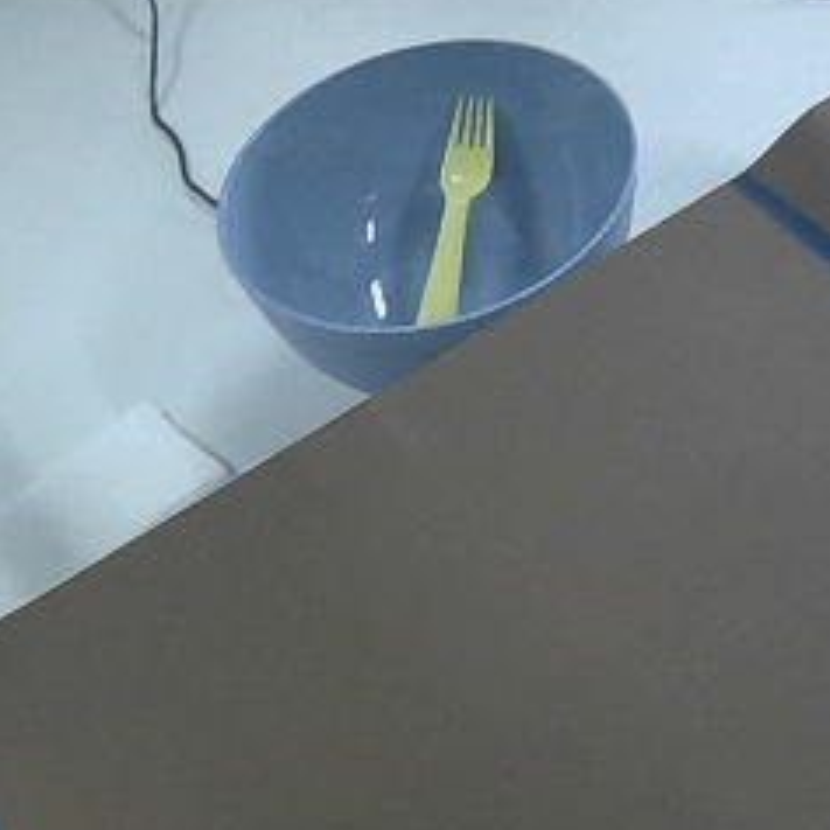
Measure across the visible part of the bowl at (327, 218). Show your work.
Physical size ≈ 19.4 cm
Opposite edges: (250, 295), (605, 83)
Size in pixels = √((605 − 250)² + (295 − 83)²) = 413 px
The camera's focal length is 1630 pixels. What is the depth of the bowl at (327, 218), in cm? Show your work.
Distance = focal length × physical size ÷ size in pixels = 1630 × 19.4 ÷ 413 = 76.6 cm
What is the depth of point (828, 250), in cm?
66.5
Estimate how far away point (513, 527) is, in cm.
61.1
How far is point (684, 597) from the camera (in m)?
0.583
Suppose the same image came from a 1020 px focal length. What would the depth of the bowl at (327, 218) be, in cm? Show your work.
Distance = focal length × physical size ÷ size in pixels = 1020 × 19.4 ÷ 413 = 47.9 cm
